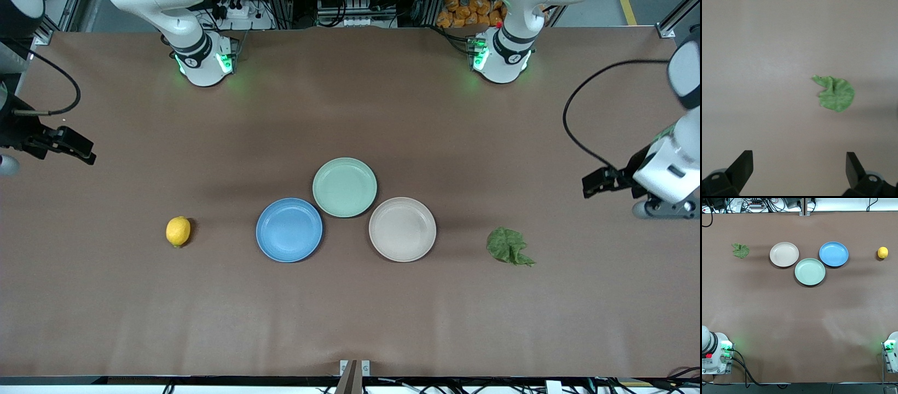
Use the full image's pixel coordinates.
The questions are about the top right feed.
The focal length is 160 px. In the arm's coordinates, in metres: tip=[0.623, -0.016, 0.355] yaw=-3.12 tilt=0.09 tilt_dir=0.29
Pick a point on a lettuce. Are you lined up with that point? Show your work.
Lettuce: at (835, 93)
Spot straight below the gripper: (815, 106)
Error right in the image ≈ 0.062 m
Error up in the image ≈ 0.044 m
Image right, in the arm's axes = (cos(yaw), sin(yaw)) = (cos(-3.12), sin(-3.12)) = (-1.000, -0.022)
Image up, in the arm's axes = (-sin(yaw), cos(yaw)) = (0.022, -1.000)
Move = error right * image right + error up * image up = 0.062 * (-1.000, -0.022) + 0.044 * (0.022, -1.000) = (-0.061, -0.045) m
Target = tip + move = (0.623, -0.016) + (-0.061, -0.045) = (0.562, -0.061) m
Distance to move = sqrt((-0.061)^2 + (-0.045)^2) = 0.076 m
Lined up (within 0.02 m)? 0.076 >= 0.02, so no
